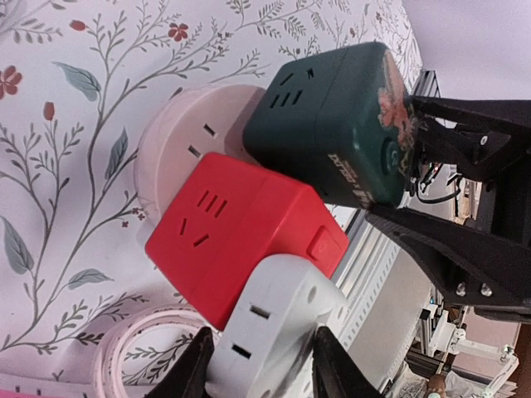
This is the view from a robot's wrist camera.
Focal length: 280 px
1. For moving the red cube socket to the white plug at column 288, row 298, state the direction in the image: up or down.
down
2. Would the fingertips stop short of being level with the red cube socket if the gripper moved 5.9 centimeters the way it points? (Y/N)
N
